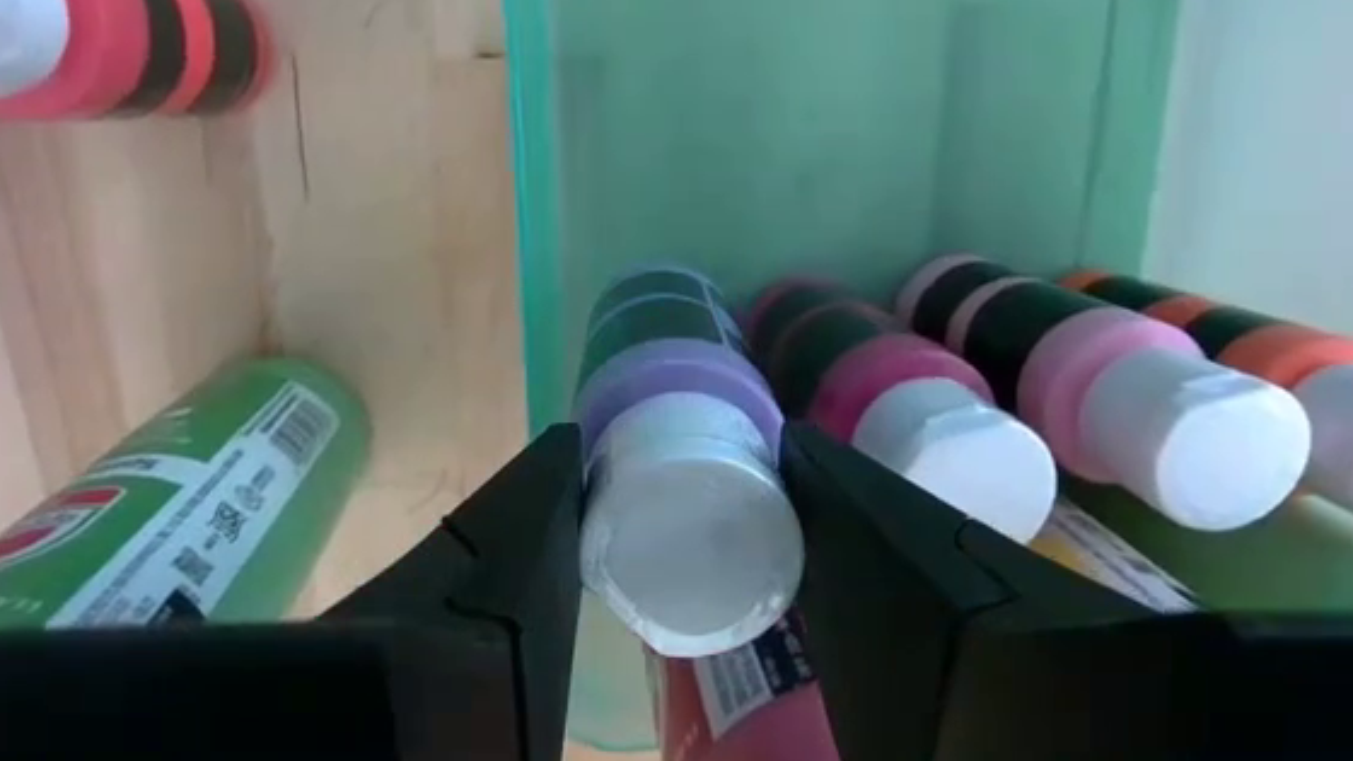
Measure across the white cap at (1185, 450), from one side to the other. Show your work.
Actual size: about 2.5 cm
Opposite edges: (1157, 507), (1226, 369)
Apparent size = sqrt((1226 - 1157)^2 + (507 - 369)^2) = 154 px
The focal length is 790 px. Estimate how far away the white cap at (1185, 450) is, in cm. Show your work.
Distance from the camera = focal length * actual size / apparent size = 790 * 2.5 / 154 = 12.8 cm
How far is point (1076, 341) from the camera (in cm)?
15.1
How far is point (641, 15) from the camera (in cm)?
19.6
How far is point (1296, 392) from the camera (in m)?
0.147
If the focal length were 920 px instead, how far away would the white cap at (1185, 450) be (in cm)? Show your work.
Distance from the camera = focal length * actual size / apparent size = 920 * 2.5 / 154 = 14.9 cm
